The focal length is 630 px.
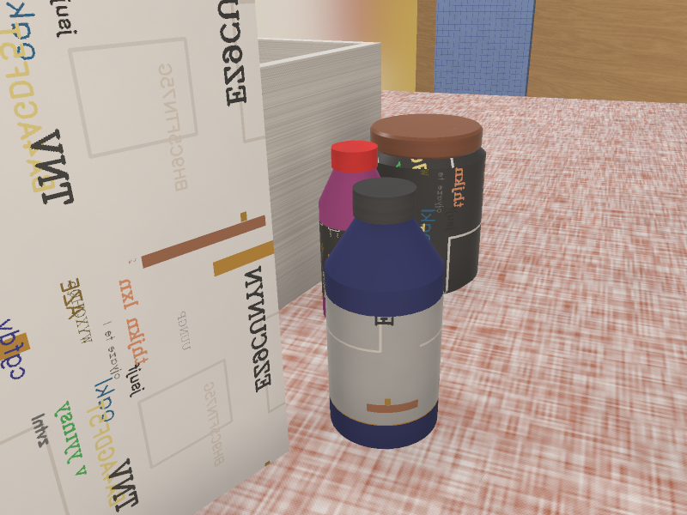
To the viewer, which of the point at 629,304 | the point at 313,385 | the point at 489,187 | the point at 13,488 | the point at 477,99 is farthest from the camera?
the point at 477,99

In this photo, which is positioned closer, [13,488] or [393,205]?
[13,488]

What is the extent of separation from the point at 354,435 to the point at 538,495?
0.304 feet

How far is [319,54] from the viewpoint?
0.435 meters

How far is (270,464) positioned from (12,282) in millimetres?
164

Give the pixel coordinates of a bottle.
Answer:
(384, 320)

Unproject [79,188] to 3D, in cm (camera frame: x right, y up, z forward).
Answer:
(-8.6, 2.2, 20.4)

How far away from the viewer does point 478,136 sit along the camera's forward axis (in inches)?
17.10

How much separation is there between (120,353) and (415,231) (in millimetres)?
139

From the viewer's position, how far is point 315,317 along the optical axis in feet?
1.454

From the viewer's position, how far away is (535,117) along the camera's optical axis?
1.011 meters

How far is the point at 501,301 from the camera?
457mm

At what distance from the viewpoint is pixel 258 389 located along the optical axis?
0.290 meters

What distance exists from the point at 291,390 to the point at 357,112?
0.230m

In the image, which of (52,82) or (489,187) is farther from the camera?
(489,187)

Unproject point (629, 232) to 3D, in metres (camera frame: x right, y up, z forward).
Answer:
(0.260, 0.023, 0.570)

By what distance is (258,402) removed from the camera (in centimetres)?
29.3

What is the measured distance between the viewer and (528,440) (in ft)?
1.059
